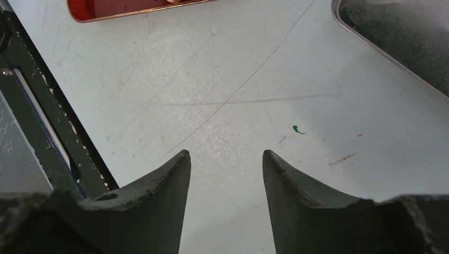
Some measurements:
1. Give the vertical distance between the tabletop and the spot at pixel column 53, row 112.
Around 0.0 inches.
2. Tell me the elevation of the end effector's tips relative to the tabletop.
Around 3.5 inches.
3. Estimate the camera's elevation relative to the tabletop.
Around 8.7 inches.
